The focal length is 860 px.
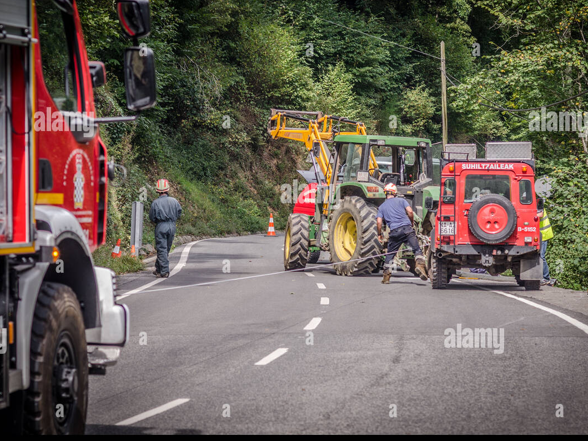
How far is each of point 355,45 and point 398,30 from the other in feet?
20.6

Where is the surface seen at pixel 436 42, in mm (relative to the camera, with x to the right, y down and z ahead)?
(9863, -12300, 59264)

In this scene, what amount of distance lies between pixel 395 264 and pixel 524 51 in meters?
13.5

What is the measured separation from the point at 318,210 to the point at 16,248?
16583 millimetres

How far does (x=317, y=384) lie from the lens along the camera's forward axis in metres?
7.59

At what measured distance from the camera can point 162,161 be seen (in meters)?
34.8

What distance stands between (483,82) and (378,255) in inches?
635

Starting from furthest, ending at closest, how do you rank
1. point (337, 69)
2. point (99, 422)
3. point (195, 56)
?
point (337, 69) → point (195, 56) → point (99, 422)

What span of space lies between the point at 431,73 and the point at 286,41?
57.7 feet

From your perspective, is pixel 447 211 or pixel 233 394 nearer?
pixel 233 394

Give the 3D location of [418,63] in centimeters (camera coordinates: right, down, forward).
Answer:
(859, -1078, 5898)

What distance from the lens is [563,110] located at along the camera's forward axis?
92.6 feet

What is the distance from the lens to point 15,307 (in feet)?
14.6

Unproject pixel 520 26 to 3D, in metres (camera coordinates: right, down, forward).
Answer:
(8.70, -7.45, 32.87)

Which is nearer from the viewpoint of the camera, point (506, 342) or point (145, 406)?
point (145, 406)

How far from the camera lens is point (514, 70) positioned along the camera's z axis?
29.9 m

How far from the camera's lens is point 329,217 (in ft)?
67.1

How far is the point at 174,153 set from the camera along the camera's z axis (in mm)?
37294

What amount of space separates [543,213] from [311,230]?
5521 millimetres

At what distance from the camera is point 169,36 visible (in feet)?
110

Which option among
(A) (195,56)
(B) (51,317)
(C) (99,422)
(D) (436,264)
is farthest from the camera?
(A) (195,56)

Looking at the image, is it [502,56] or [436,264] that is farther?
[502,56]

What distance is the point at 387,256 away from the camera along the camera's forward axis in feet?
57.3
